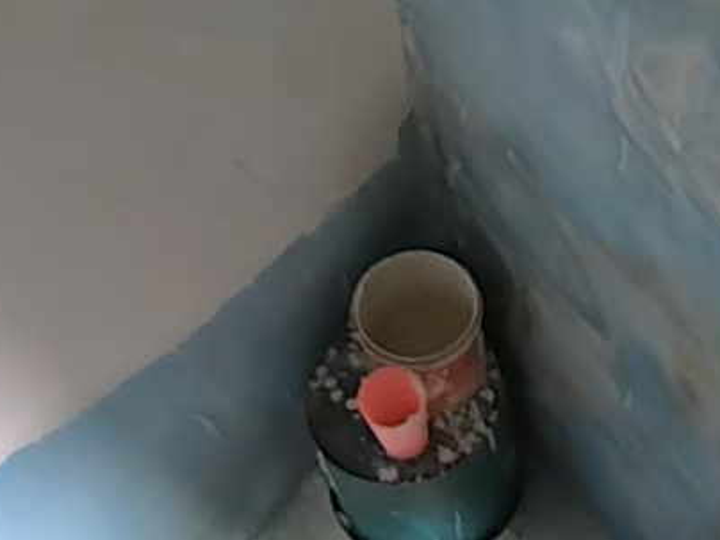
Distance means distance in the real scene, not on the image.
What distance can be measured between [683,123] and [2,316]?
0.71m

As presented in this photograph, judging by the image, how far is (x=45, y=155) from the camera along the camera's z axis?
108.8 centimetres

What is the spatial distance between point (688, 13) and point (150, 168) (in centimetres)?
64.1

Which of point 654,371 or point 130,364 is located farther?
point 130,364

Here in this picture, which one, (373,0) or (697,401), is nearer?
(697,401)

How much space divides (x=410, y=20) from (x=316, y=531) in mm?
903

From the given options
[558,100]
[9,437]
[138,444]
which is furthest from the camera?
[138,444]

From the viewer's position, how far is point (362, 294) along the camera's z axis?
1.30 meters

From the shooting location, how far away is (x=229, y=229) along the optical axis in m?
1.23

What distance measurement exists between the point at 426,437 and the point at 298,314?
238 mm

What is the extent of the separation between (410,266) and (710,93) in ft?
1.97

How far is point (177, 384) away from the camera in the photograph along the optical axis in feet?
4.19

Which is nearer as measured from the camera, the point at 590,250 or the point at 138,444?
the point at 590,250

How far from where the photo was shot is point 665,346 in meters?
1.02

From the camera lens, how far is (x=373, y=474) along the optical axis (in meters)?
1.36

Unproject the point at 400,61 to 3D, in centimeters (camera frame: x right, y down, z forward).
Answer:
(5.0, -24.4, 125.9)

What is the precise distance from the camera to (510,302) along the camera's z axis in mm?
1451

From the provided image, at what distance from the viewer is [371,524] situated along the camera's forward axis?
62.63 inches

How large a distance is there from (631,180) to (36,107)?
57.2cm

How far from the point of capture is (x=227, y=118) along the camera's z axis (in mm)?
1164

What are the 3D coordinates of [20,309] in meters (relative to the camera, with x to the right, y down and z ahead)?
(-0.346, 0.043, 1.127)

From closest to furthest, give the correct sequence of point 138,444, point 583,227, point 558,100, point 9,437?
point 558,100
point 583,227
point 9,437
point 138,444

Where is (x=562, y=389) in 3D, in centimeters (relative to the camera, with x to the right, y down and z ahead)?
(27.7, 16.3, 140.1)
